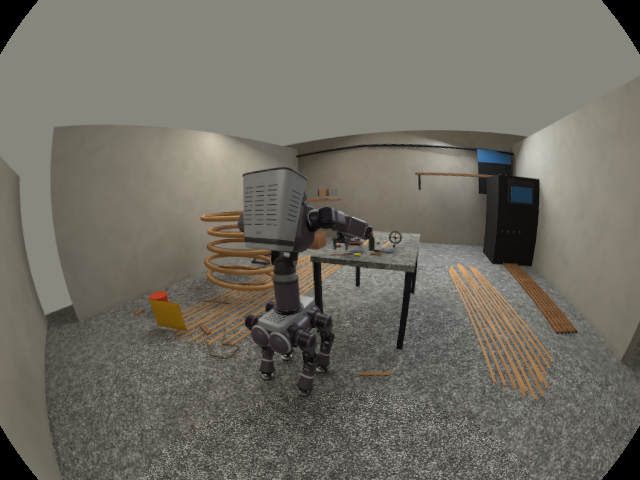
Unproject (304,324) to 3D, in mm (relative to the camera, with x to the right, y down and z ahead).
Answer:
(-97, 528, 1324)

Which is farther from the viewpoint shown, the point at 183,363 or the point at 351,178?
the point at 351,178

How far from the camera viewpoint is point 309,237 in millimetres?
1285

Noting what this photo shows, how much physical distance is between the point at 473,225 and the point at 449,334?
408.3 centimetres

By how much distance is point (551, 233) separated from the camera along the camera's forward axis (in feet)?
7.479

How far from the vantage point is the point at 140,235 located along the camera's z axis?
105.36 inches

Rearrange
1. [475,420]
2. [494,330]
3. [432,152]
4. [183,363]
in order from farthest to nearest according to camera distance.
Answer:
[432,152] > [494,330] > [183,363] > [475,420]

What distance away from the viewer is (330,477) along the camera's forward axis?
0.666 m

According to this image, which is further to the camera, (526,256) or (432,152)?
(432,152)

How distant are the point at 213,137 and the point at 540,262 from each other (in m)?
6.684

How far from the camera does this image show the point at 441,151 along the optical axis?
15.269ft

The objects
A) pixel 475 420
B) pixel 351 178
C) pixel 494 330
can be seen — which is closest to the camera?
pixel 475 420

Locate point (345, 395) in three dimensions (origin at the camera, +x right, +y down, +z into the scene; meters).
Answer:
(0.175, 1.069, 1.269)

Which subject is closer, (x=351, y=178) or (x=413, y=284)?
(x=413, y=284)

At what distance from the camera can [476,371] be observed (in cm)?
122.8

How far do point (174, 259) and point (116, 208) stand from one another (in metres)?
1.359

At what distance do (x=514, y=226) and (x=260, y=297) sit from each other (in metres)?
4.562

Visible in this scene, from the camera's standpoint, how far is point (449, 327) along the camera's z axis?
1.876m

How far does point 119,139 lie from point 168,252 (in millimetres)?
2044

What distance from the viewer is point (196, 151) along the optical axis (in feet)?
11.362

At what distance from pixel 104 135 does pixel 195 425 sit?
3.668m

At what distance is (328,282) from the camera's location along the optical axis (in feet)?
10.778

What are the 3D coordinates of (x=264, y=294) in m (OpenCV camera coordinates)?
(-0.763, 0.749, 2.939)
